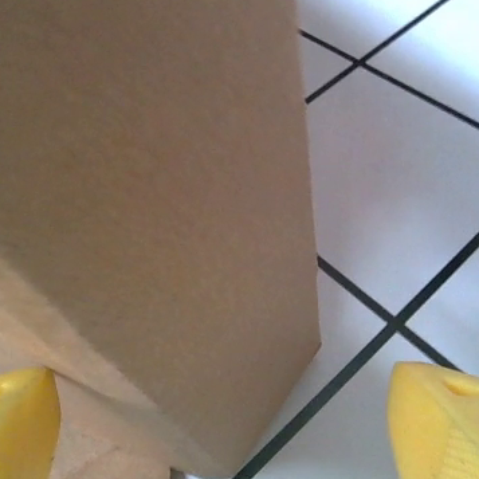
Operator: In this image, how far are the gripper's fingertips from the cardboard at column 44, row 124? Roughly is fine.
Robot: 6 cm
